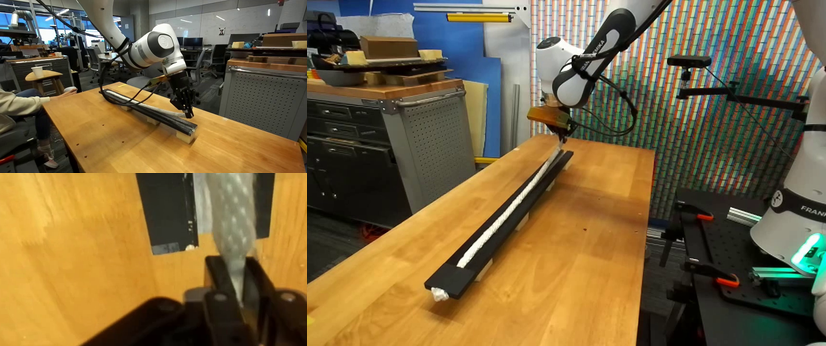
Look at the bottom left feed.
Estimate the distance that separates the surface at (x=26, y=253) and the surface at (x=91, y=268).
About 5.2 cm.
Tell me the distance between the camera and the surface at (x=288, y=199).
About 26.6 cm.
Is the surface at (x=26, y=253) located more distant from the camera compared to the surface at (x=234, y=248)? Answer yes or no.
Yes.
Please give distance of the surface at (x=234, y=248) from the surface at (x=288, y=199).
About 13.1 cm.
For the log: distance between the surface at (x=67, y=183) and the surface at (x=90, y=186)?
About 1.5 cm.
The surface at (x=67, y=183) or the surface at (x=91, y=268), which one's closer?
The surface at (x=67, y=183).
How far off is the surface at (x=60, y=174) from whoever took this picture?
About 24.5 cm.
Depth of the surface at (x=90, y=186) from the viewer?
About 25.3 cm.
